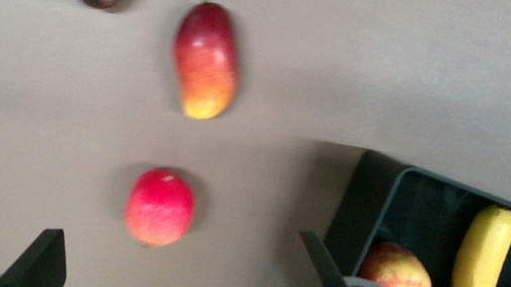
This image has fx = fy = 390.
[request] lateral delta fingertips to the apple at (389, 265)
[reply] Right 208 millimetres
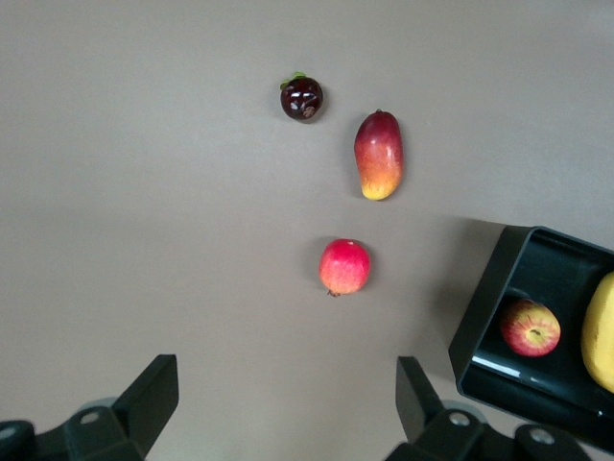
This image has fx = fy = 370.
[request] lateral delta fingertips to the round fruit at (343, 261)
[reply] Right 57 millimetres
